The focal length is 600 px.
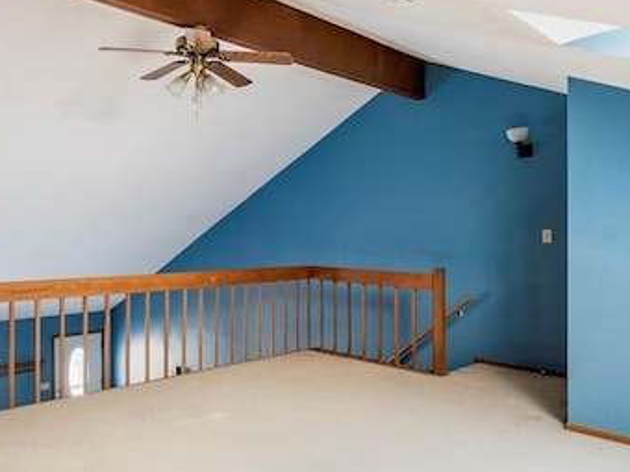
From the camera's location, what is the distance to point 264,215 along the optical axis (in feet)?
24.9

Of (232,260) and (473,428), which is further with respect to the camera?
(232,260)

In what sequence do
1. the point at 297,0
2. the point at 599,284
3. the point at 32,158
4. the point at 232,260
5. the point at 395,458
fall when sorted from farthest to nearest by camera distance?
the point at 232,260, the point at 32,158, the point at 297,0, the point at 599,284, the point at 395,458

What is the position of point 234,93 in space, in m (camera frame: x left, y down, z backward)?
(0.75, -1.29, -5.50)

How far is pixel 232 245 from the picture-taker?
8002mm

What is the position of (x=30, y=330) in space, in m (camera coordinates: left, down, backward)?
(4.51, 1.50, -9.09)

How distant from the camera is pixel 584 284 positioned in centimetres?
355

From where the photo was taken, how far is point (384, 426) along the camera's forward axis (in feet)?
11.1

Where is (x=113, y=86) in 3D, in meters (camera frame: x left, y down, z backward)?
(1.63, -1.21, -4.76)

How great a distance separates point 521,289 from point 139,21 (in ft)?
12.3

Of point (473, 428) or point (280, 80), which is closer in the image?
point (473, 428)

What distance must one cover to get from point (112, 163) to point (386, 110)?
111 inches

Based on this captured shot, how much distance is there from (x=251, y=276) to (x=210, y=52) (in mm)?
1755

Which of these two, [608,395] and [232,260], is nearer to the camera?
[608,395]

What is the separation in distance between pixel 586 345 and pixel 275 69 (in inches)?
132

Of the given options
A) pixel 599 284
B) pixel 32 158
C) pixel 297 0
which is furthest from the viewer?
pixel 32 158

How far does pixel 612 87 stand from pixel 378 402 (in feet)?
7.26

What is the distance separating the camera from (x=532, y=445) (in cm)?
327

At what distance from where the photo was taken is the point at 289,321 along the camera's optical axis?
7186 mm

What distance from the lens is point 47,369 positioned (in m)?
9.15

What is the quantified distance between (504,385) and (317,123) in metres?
3.43

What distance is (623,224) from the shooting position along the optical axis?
3.41 metres

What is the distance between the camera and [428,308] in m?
5.91
